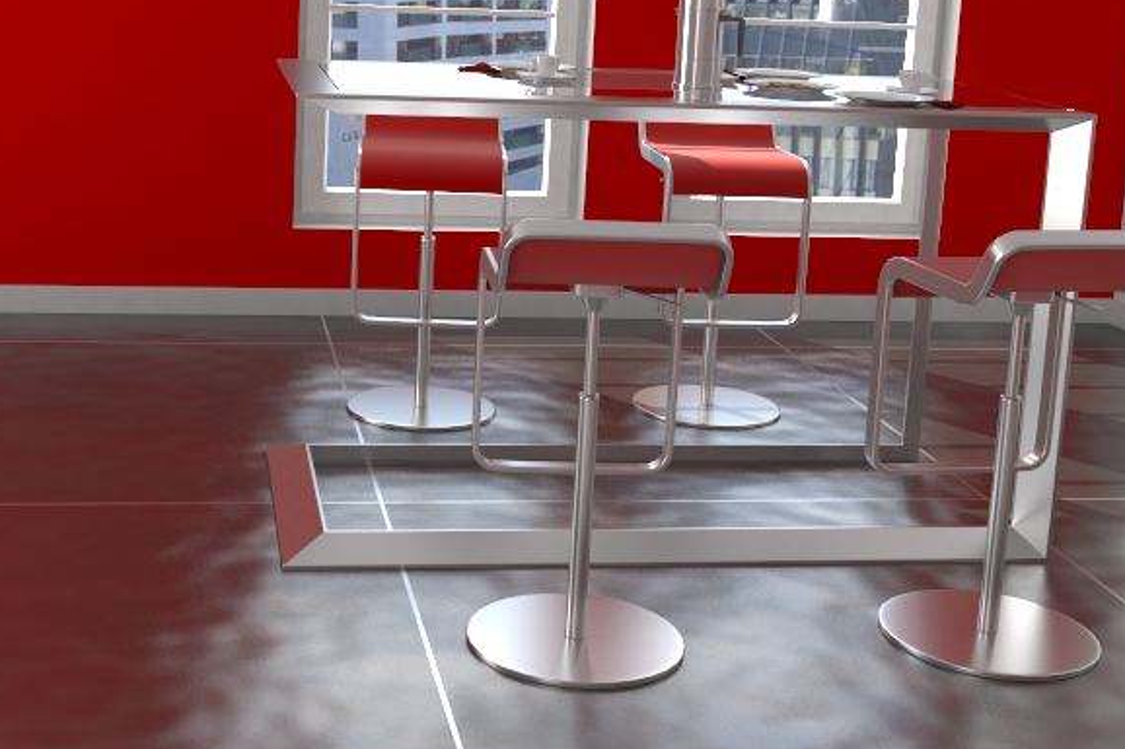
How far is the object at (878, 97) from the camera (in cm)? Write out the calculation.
Edge pixels: (835, 96), (936, 96)
Actual size ≈ 21.8 cm
Size in pixels = 936 - 835 = 101 px
Focal length ≈ 1730 px
Distance from the camera = focal length × actual size / size in pixels = 1730 × 21.8 / 101 = 373.4 cm
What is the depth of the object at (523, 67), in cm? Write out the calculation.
Edge pixels: (480, 68), (577, 68)
Actual size ≈ 23.1 cm
Size in pixels = 577 - 480 = 97 px
Distance from the camera = focal length × actual size / size in pixels = 1730 × 23.1 / 97 = 412.0 cm
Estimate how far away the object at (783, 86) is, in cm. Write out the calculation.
Edge pixels: (743, 83), (835, 86)
Actual size ≈ 21.0 cm
Size in pixels = √((835 - 743)² + (86 - 83)²) = 92 px
Distance from the camera = focal length × actual size / size in pixels = 1730 × 21.0 / 92 = 394.9 cm
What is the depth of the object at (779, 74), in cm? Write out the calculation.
Edge pixels: (737, 75), (821, 75)
Actual size ≈ 20.7 cm
Size in pixels = 821 - 737 = 84 px
Distance from the camera = focal length × actual size / size in pixels = 1730 × 20.7 / 84 = 426.3 cm
